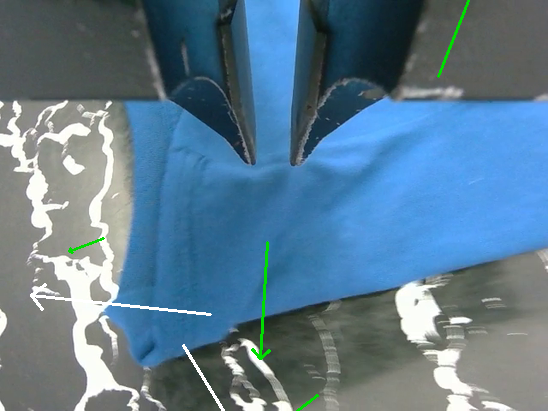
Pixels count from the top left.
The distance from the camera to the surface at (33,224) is 15.9 cm.
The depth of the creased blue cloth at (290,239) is 16.8 cm.
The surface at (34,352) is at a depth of 14.0 cm.
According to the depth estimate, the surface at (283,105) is 19.2 cm from the camera.
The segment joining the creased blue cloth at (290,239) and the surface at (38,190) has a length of 12.8 cm.
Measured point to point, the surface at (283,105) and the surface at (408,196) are 8.6 cm apart.
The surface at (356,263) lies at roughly 16.7 cm from the camera.
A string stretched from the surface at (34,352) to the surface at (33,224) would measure 5.8 cm.
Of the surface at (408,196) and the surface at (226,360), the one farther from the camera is the surface at (408,196).
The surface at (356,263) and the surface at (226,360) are 7.6 cm apart.
